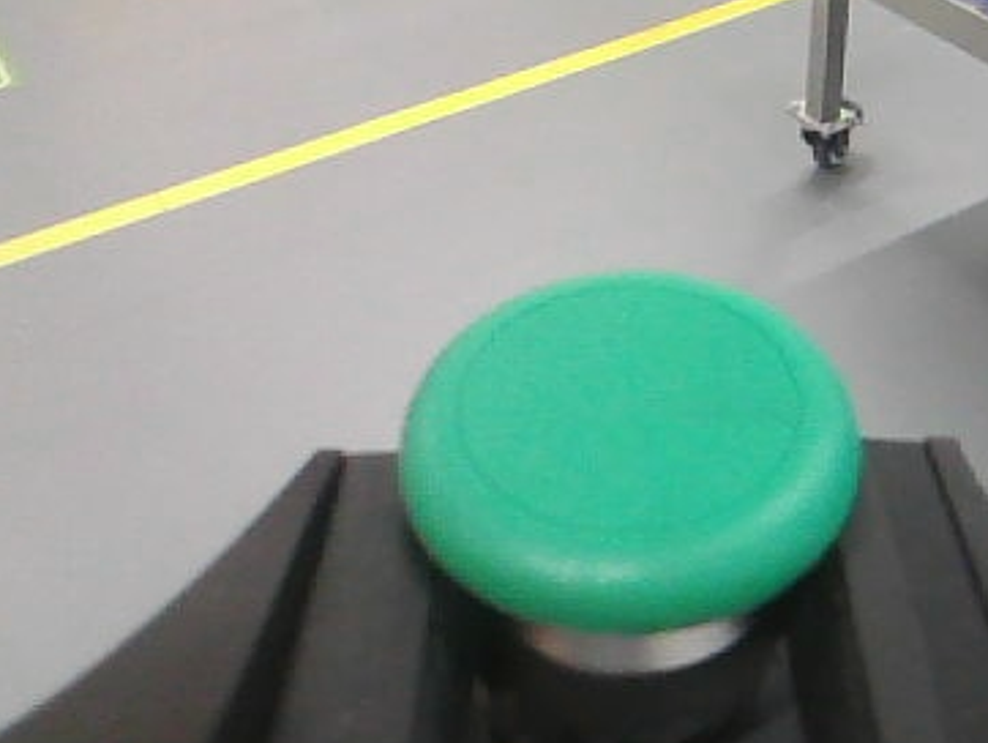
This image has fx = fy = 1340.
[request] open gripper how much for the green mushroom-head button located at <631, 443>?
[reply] ~3.5 centimeters
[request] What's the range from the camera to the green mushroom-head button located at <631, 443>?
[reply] ~10.3 centimeters
